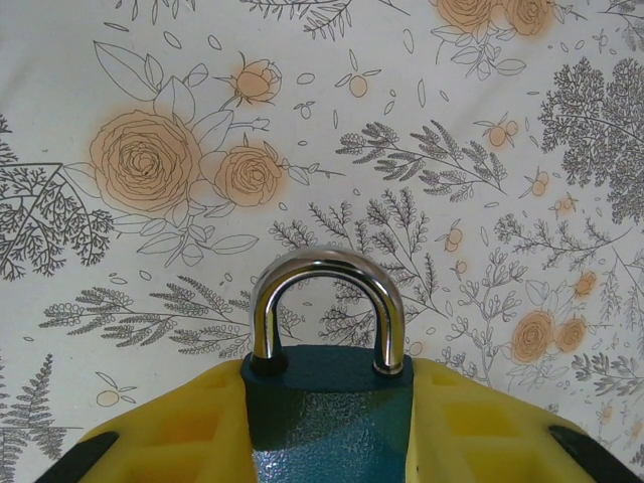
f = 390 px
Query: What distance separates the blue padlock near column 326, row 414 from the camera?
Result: 7.8 cm
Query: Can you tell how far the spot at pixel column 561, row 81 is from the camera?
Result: 22.6 cm
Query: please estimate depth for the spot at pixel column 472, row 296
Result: 23.8 cm
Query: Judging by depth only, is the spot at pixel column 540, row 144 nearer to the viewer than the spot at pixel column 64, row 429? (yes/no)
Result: no
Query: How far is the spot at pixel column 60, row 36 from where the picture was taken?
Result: 13.6 cm
